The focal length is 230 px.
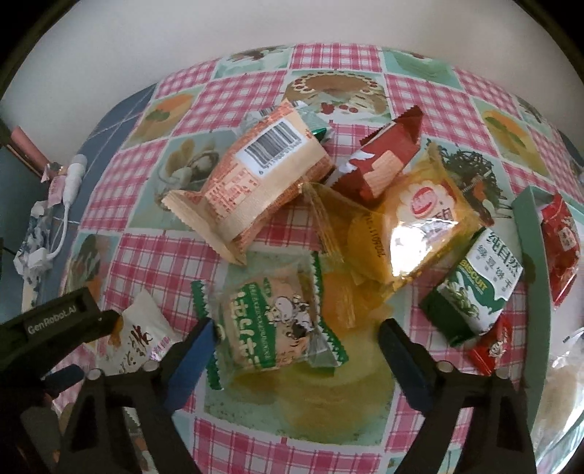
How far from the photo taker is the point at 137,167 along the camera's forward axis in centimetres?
20.4

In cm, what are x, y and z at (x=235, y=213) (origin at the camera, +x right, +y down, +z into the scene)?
(-3.2, -2.3, 11.3)

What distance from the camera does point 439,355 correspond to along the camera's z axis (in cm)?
10.6

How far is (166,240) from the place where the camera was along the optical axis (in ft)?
0.521

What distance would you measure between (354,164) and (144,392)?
13.2cm

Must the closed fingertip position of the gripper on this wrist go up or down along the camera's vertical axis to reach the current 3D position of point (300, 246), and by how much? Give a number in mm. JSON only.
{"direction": "up", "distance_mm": 43}

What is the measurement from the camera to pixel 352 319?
0.399ft

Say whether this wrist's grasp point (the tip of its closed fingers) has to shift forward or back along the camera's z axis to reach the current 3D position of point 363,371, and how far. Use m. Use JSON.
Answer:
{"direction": "back", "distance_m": 0.018}

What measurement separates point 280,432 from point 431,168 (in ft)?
0.583

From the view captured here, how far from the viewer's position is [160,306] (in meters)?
0.140

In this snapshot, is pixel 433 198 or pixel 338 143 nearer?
pixel 433 198

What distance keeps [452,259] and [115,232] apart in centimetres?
29.5

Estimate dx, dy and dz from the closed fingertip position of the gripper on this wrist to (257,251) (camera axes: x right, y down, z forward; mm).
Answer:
(-26, -40, 15)

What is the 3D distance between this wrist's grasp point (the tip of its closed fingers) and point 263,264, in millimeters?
40

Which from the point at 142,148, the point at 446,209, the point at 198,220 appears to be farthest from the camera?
the point at 142,148

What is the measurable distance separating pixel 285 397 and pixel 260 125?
0.160m

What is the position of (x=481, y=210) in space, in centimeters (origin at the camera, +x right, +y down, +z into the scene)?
(14.7, -3.7, 13.1)

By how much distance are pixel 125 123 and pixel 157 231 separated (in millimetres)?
323

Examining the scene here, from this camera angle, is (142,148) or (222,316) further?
(142,148)

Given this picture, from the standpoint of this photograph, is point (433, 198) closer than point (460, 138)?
Yes

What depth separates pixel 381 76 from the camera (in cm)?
19.5

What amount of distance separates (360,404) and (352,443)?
28mm

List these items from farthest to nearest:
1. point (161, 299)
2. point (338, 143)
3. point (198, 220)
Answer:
point (338, 143)
point (161, 299)
point (198, 220)

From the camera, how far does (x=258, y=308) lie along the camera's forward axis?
0.346ft

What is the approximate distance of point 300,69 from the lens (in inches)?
8.49

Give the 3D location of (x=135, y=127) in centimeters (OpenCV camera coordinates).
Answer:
(-25.8, -20.9, 24.8)

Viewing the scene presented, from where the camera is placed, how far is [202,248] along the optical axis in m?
0.151
